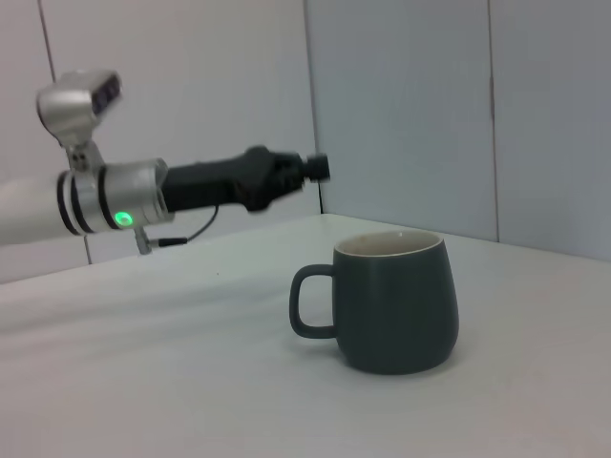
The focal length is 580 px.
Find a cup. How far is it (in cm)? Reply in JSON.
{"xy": [395, 309], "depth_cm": 40.4}
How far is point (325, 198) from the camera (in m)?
1.03
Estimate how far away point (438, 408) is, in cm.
36.0
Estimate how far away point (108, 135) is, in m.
0.81
